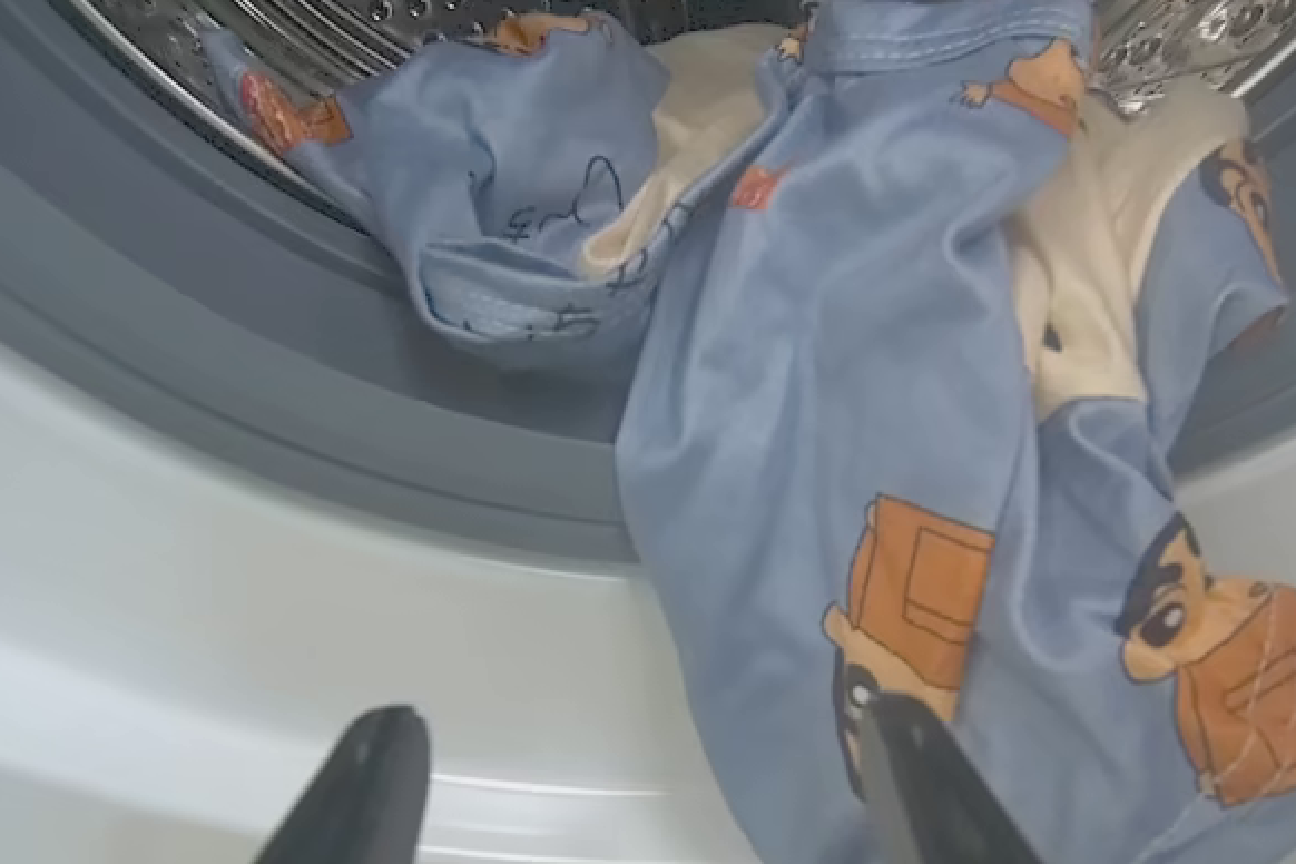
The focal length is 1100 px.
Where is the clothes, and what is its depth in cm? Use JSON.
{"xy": [853, 406], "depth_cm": 16.9}
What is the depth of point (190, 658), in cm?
22.3
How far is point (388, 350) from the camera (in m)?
0.209
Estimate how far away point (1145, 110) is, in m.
0.179
